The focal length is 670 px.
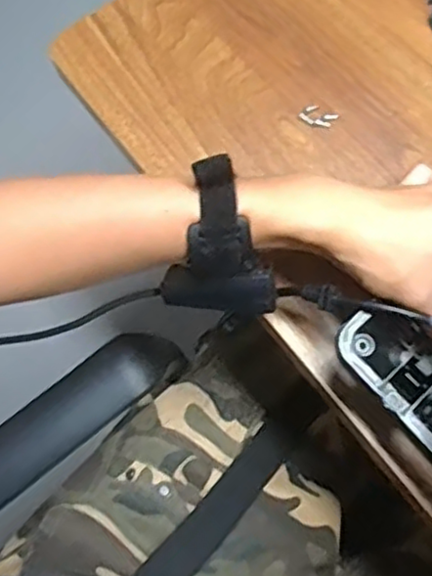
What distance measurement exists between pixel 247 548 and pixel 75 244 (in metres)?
0.322

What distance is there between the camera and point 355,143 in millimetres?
501

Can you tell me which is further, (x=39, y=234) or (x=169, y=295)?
(x=169, y=295)

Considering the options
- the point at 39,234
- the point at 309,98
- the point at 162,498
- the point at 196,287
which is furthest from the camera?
the point at 162,498

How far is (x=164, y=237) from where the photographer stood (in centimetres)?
37.6

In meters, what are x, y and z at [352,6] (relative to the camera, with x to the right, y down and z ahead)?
(0.115, -0.237, 0.532)

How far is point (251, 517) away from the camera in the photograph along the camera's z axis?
586mm

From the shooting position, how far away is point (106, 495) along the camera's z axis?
0.614 metres

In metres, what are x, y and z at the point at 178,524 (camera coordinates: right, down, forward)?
(-0.030, 0.180, 0.572)

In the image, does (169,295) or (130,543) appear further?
(130,543)

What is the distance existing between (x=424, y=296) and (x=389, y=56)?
0.230 meters

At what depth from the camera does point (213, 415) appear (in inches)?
24.62

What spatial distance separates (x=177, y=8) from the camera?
539mm

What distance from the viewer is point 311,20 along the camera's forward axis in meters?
0.533

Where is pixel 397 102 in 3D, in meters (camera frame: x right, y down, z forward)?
(0.142, -0.146, 0.507)

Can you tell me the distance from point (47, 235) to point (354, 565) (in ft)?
1.445

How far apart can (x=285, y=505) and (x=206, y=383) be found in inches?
4.68

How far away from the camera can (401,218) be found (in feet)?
1.252

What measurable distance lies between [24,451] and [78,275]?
0.222m

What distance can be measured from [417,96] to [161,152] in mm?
205

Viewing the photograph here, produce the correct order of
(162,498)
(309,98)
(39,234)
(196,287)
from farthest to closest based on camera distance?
1. (162,498)
2. (309,98)
3. (196,287)
4. (39,234)

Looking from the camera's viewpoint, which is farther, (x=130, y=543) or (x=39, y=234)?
(x=130, y=543)

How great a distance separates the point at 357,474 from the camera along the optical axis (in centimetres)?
66.1
